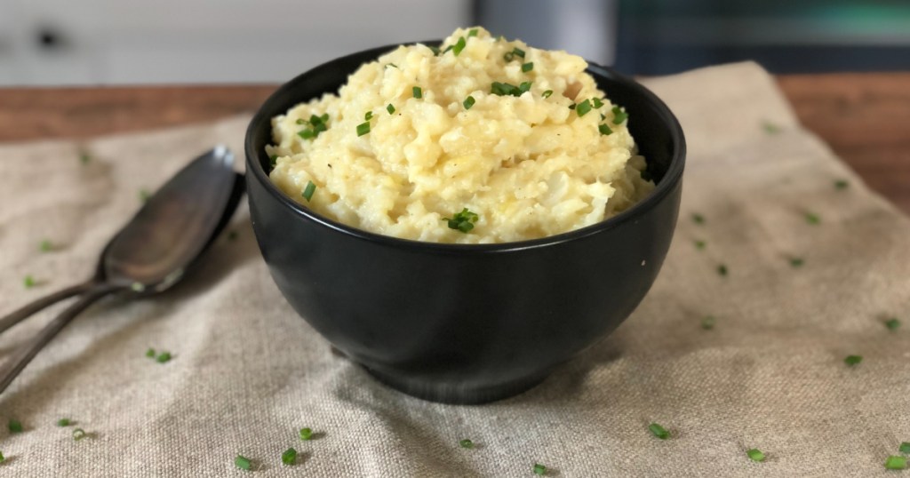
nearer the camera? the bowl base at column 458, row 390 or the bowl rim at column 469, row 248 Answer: bowl rim
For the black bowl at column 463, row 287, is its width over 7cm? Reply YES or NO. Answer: YES
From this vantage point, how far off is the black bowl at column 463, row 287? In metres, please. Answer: 0.395
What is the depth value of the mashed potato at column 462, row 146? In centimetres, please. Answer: 40.8
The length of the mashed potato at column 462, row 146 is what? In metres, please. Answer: 0.117
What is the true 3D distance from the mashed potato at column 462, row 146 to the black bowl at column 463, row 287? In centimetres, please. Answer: 4.5
